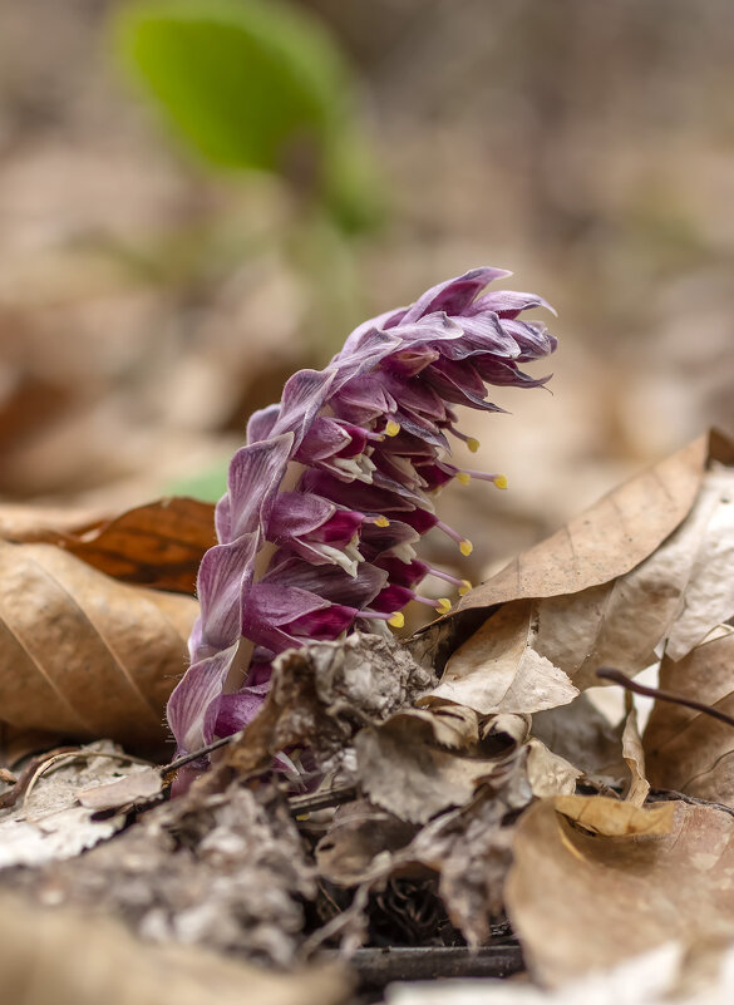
How wide is the curved flower spike at <345, 491> where the fingers would close on it? [centimetres] Answer: 3.6 cm or so.
Tell me how far into the scene the curved flower spike at <345, 491> sits, measured from the camera. [centimetres] Answer: The curved flower spike at <345, 491> sits about 21.4 cm away.
Of the two, the curled dry leaf at <329, 698> and the dry brown leaf at <606, 531>, which is closest to the camera? Answer: The curled dry leaf, it seems.
